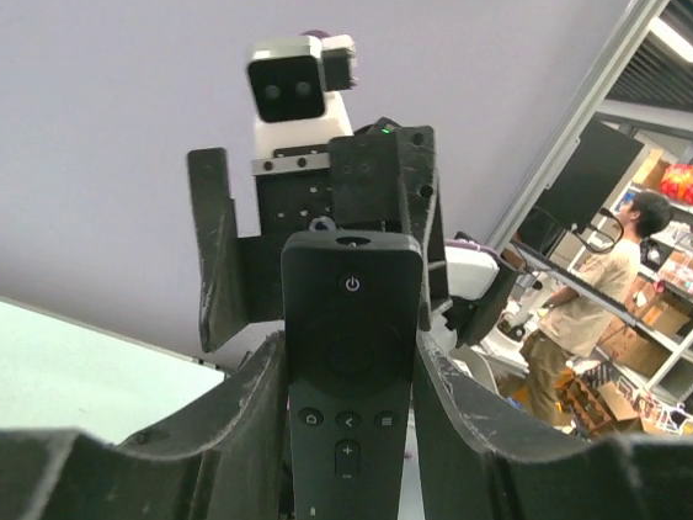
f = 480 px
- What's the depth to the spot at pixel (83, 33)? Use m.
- Approximately 0.635 metres.
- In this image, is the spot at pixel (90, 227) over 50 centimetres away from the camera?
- yes
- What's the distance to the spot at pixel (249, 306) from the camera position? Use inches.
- The camera is 11.1 inches from the spot at pixel (249, 306).
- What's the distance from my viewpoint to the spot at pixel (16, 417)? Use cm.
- Close to 54.8 centimetres.
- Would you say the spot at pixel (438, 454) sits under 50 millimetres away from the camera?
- no
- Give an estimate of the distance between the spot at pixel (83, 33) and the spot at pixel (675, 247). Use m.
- Just about 4.395 metres.
